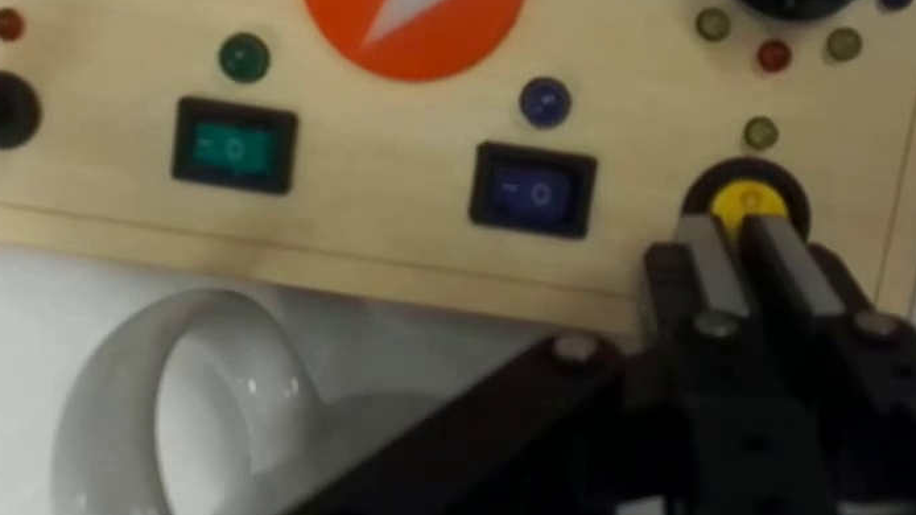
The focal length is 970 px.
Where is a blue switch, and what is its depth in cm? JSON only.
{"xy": [533, 192], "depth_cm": 17.1}
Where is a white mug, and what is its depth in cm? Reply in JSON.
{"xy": [90, 481], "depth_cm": 13.1}
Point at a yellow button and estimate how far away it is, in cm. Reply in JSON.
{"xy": [749, 197], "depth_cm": 17.0}
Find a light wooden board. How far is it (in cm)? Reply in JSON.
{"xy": [382, 229], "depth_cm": 17.4}
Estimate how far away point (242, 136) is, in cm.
16.9
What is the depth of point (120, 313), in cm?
20.7
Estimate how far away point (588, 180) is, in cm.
17.0
